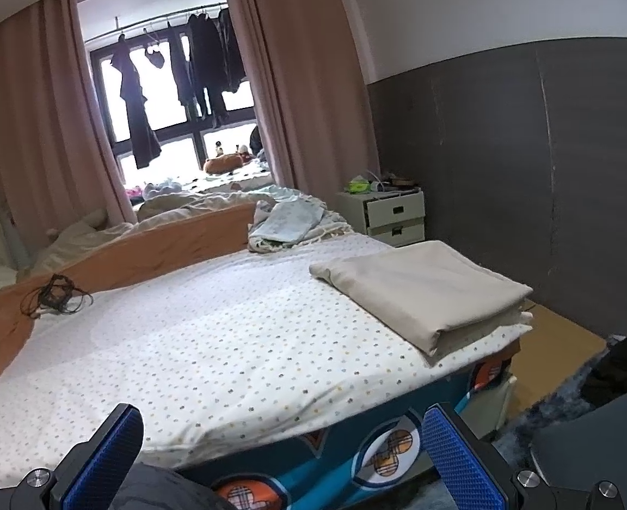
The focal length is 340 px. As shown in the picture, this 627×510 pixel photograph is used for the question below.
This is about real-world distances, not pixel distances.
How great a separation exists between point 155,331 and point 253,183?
1.547 m

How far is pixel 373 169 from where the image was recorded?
2.259 metres

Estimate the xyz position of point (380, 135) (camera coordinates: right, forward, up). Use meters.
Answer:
(0.479, 2.240, 0.846)

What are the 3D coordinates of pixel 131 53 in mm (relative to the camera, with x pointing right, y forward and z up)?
(-1275, 1927, 1588)

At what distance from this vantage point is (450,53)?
1.405m

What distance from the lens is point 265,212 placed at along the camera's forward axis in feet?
4.477

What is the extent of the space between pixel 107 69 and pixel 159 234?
6.723 feet

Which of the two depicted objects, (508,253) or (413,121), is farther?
(413,121)

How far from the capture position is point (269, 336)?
61.9cm

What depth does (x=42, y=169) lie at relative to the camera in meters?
1.552

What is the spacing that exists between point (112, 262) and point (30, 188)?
44.20 inches

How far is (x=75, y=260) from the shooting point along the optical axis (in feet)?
3.808

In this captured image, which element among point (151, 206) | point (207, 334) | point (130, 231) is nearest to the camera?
point (207, 334)

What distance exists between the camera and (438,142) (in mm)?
1745

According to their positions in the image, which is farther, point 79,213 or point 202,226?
point 79,213

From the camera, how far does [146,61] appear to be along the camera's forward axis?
2.054m

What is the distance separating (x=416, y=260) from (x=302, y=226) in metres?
0.562

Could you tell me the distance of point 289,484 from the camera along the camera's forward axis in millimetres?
469

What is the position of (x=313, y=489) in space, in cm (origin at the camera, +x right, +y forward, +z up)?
(0.9, 48.0, -40.0)

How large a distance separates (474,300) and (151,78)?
273.8 centimetres

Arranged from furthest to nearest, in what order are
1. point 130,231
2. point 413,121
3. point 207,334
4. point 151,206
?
point 413,121
point 151,206
point 130,231
point 207,334

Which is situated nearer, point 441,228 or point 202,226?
point 202,226

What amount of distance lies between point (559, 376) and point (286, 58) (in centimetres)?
211.9
